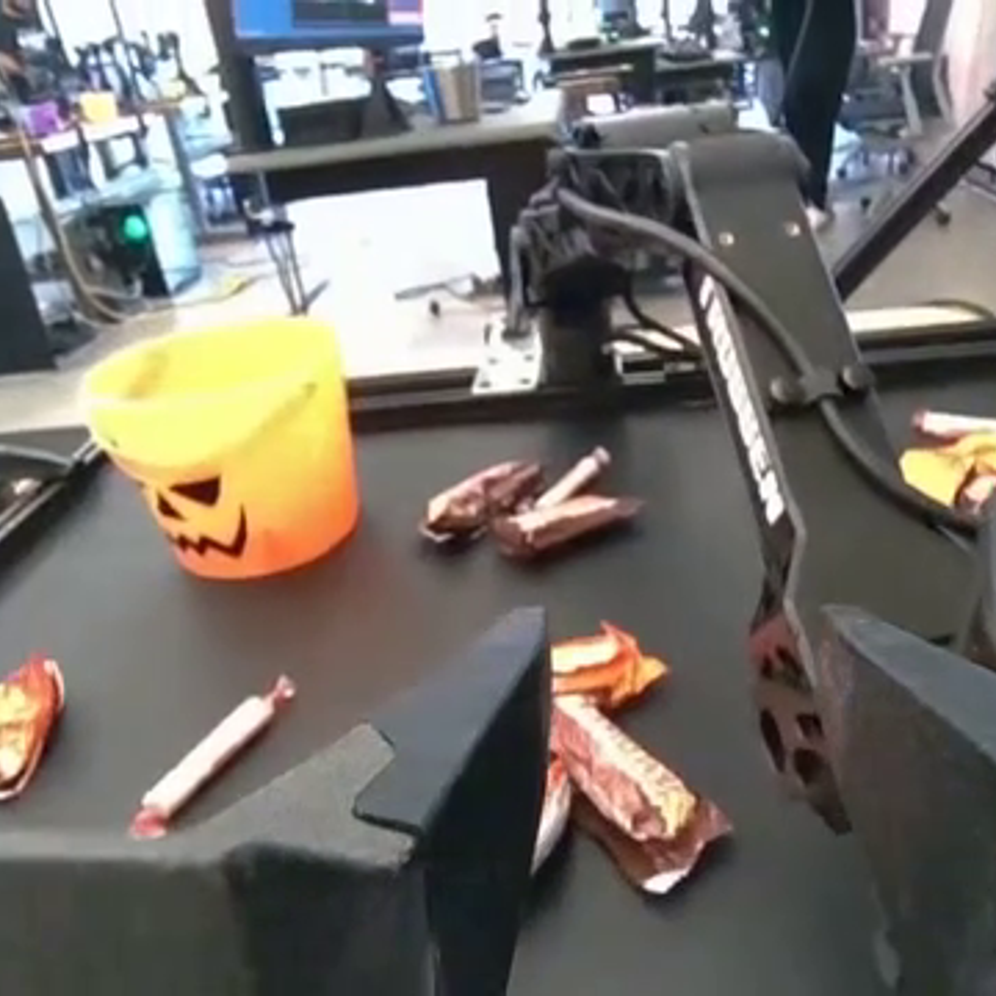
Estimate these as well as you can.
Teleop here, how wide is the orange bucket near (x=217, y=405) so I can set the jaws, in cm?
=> approximately 12.0cm
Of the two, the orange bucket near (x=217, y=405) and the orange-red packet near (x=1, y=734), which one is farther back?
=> the orange bucket
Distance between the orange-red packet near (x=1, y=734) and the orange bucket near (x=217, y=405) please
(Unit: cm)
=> approximately 17.9cm
